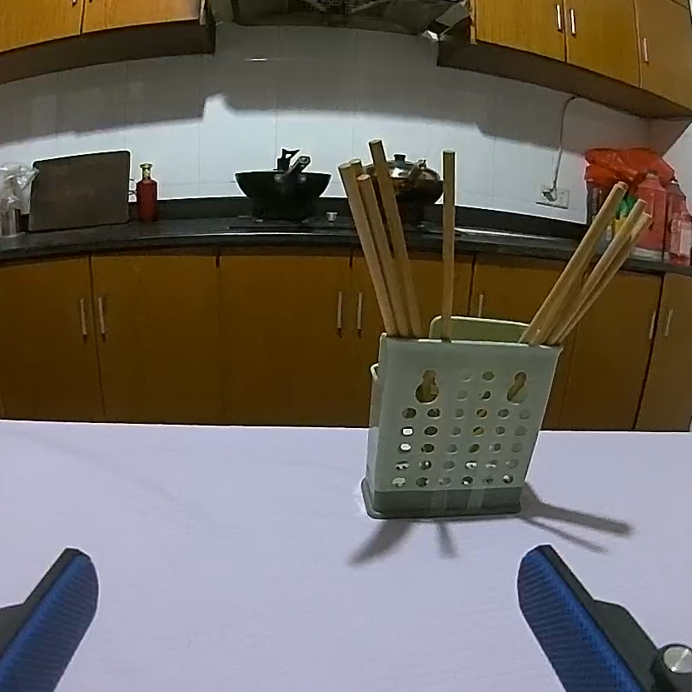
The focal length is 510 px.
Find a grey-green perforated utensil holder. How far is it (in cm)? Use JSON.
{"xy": [457, 412], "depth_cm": 36.3}
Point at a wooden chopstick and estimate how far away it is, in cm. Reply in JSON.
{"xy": [346, 171], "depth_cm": 25.4}
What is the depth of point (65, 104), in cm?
163.0
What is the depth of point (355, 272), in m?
1.464
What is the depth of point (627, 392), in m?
1.713
